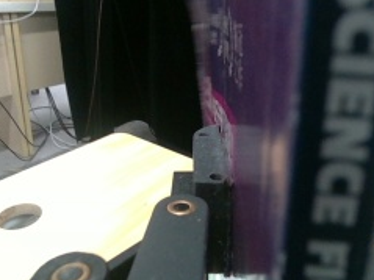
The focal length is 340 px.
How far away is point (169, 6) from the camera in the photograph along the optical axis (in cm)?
143.7

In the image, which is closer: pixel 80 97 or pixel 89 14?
pixel 89 14

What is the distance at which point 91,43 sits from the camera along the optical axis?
138.7 cm

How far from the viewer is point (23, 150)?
5.368ft

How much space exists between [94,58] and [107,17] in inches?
6.74

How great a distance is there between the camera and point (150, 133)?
175.5 centimetres

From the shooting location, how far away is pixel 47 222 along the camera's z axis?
0.396 metres

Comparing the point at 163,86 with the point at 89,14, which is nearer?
the point at 89,14

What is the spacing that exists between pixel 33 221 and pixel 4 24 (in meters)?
1.237

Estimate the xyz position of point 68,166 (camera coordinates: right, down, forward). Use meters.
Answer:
(-0.176, 0.039, 0.507)

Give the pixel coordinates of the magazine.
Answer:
[337,141]

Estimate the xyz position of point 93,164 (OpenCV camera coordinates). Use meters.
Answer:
(-0.141, 0.038, 0.516)

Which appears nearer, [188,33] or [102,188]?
[102,188]

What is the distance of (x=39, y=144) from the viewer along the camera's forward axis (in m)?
1.745

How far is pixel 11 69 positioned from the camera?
4.734ft

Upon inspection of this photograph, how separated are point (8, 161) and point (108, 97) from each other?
56.6 centimetres

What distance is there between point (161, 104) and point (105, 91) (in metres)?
0.296

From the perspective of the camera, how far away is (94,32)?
4.474ft
